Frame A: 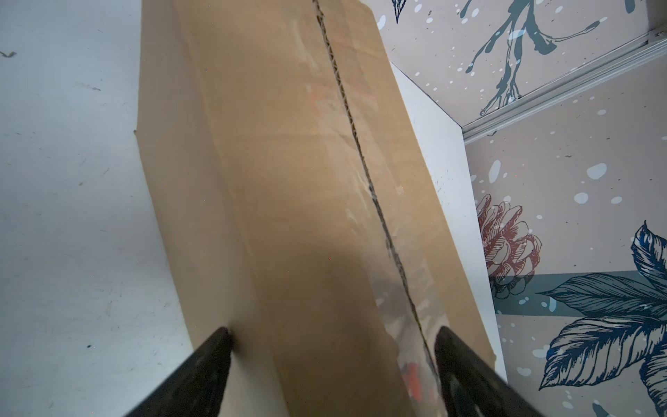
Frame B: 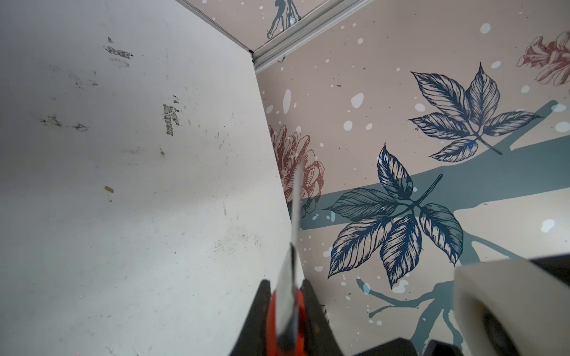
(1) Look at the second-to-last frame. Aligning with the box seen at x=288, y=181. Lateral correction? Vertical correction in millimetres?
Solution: 15 millimetres left / 56 millimetres up
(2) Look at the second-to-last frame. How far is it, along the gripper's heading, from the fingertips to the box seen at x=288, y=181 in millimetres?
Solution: 18 millimetres
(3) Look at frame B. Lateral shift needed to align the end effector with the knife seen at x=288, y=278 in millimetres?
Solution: 3 millimetres right
